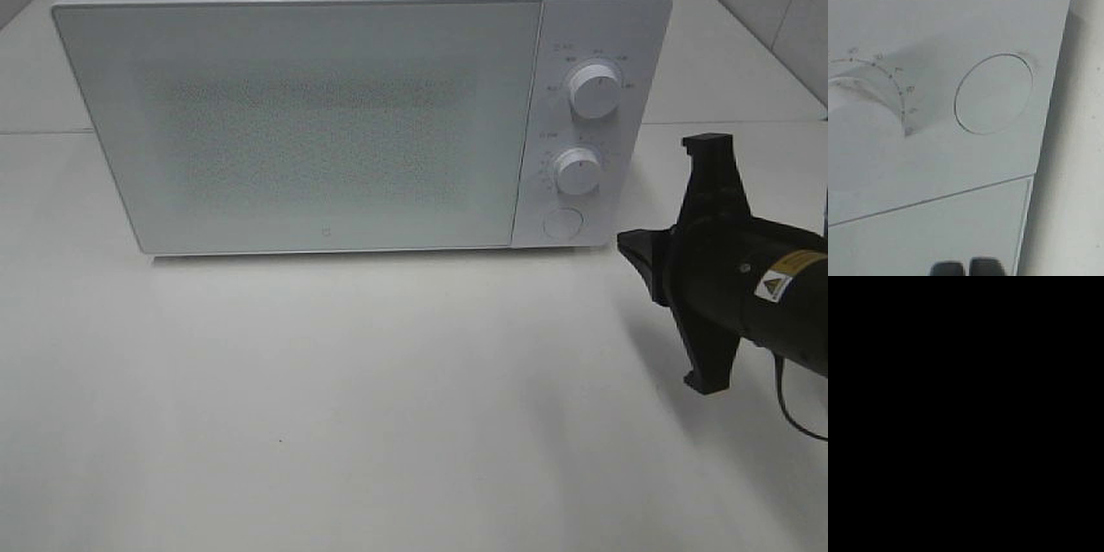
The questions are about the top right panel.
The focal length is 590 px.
Operator: open gripper how much for the round white push button seen at (995, 92) in centimetres? Return JSON.
Robot: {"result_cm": 3.5}
